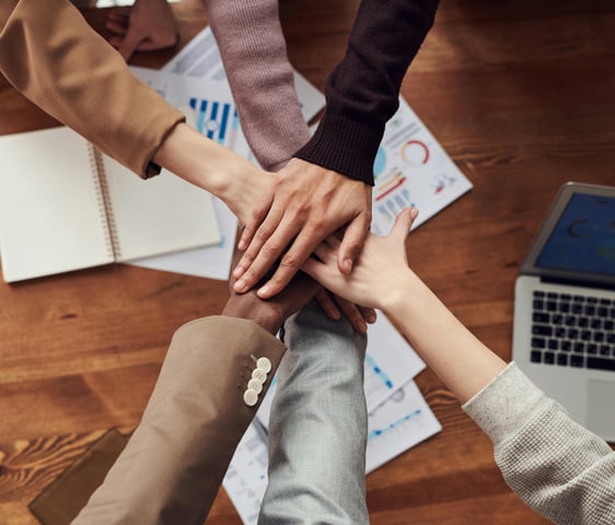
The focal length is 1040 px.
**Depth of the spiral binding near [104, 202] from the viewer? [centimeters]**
146.1 centimeters

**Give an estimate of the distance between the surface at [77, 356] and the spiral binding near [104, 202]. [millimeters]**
217 millimeters

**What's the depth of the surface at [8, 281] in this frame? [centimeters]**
143.4 centimeters

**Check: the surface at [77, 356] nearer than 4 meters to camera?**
yes

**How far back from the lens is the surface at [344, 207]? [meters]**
1.335 meters

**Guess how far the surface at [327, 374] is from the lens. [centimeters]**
127.1 centimeters

